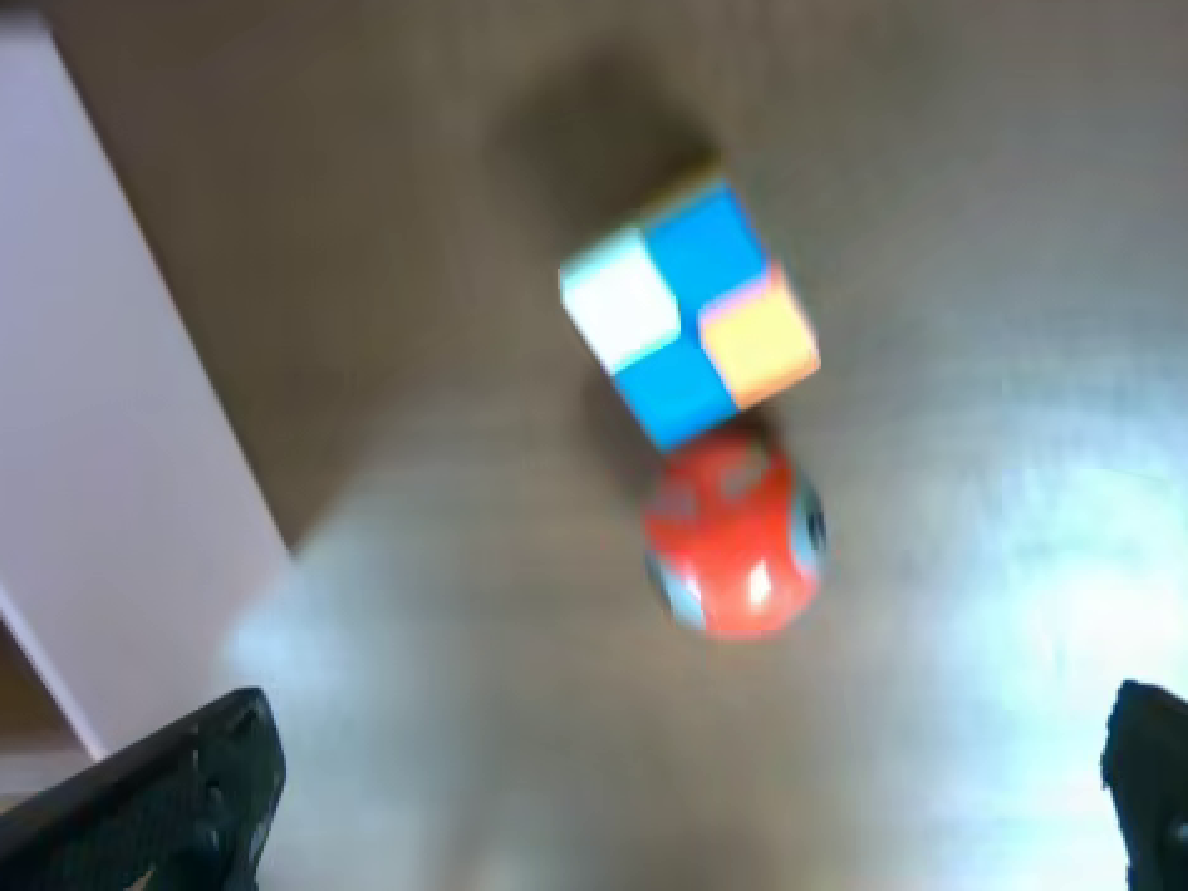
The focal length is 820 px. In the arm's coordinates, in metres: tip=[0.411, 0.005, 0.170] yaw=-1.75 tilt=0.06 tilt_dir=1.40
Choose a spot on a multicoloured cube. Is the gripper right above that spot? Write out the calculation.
Multicoloured cube: at (686, 309)
Where the gripper would land: (704, 366)
Offset right in the picture ≈ -0.005 m
Offset up in the picture ≈ 0.014 m
Picture right, in the arm's axes = (cos(yaw), sin(yaw)) = (cos(-1.75), sin(-1.75)) = (-0.178, -0.984)
Picture up, in the arm's axes = (-sin(yaw), cos(yaw)) = (0.984, -0.178)
Move = offset right · picture right + offset up · picture up = -0.005 · (-0.178, -0.984) + 0.014 · (0.984, -0.178) = (0.015, 0.002) m
New position = tip + move = (0.411, 0.005) + (0.015, 0.002) = (0.426, 0.007) m
Distance to move = √(0.015² + 0.002²) = 0.015 m
Lined up (within 0.02 m)? 0.015 < 0.02, so yes
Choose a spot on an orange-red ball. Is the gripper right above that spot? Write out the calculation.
Orange-red ball: at (732, 540)
Where the gripper would land: (704, 366)
Offset right in the picture ≈ 0.009 m
Offset up in the picture ≈ -0.052 m
Picture right, in the arm's axes = (cos(yaw), sin(yaw)) = (cos(-1.75), sin(-1.75)) = (-0.178, -0.984)
Picture up, in the arm's axes = (-sin(yaw), cos(yaw)) = (0.984, -0.178)
Move = offset right · picture right + offset up · picture up = 0.009 · (-0.178, -0.984) + (-0.052) · (0.984, -0.178) = (-0.053, 0.000) m
New position = tip + move = (0.411, 0.005) + (-0.053, 0.000) = (0.358, 0.005) m
Distance to move = √((-0.053)² + 0.000²) = 0.053 m
Lined up (within 0.02 m)? 0.053 ≥ 0.02, so no
